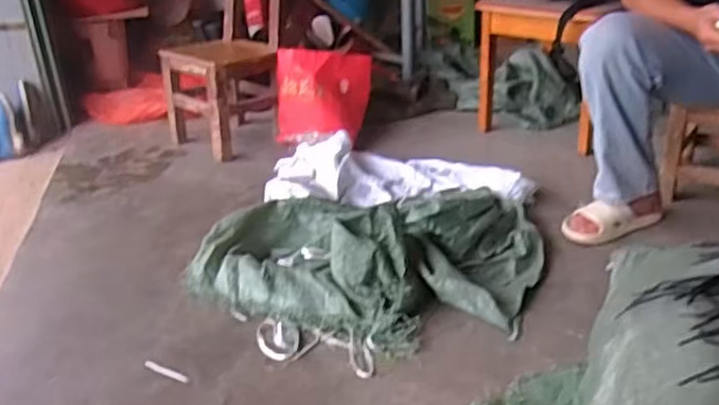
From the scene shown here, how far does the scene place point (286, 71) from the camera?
2350 mm

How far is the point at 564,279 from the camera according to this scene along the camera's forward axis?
5.252ft

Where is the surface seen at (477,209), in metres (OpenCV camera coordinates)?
(0.290, 0.017, 1.721)

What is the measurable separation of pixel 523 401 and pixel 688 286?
0.367m

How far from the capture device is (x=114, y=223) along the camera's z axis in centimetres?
198.1

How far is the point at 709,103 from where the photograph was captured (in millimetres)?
1827

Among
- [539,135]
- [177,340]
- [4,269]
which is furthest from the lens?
[539,135]

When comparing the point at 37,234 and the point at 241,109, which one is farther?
the point at 241,109

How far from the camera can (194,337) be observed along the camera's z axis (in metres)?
1.454

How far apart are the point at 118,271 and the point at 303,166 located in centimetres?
69.0

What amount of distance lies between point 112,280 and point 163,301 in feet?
0.634

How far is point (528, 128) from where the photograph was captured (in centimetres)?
264.3

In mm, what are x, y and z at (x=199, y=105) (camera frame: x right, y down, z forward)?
(-561, -341, 2471)

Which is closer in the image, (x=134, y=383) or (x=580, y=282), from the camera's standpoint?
(x=134, y=383)

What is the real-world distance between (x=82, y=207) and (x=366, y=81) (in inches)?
40.35

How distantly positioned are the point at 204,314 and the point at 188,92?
1.171 meters

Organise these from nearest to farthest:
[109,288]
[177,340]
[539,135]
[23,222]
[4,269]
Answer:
[177,340]
[109,288]
[4,269]
[23,222]
[539,135]

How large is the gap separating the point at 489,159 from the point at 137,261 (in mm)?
1400

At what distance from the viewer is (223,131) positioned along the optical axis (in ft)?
7.698

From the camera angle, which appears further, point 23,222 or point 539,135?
point 539,135

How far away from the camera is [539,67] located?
2.689m

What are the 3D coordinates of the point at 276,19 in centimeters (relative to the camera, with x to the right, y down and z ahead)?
(-28.2, -61.9, 237.9)

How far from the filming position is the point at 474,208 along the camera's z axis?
1.714 metres
